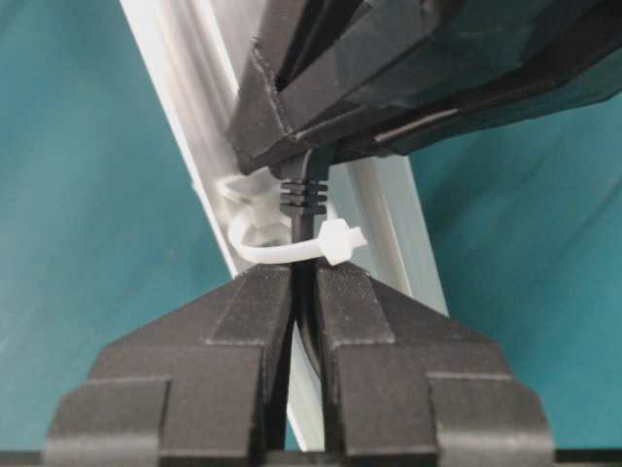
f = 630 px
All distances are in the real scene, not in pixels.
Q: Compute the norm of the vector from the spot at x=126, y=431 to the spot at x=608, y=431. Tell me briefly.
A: About 10.3 in, straight-line.
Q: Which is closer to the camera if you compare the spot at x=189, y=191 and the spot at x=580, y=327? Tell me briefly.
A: The spot at x=189, y=191 is nearer.
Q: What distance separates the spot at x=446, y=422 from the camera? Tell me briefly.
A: I'd estimate 3.0 in.
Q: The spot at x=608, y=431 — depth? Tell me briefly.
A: The spot at x=608, y=431 sits about 10.9 in away.
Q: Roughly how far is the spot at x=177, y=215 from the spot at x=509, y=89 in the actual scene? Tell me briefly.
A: approx 4.8 in
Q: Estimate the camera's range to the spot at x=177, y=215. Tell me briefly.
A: Approximately 7.8 in.
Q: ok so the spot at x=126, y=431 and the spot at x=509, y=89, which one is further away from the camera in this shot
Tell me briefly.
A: The spot at x=509, y=89 is the more distant one.
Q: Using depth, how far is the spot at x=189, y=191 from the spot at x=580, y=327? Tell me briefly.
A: 6.5 in
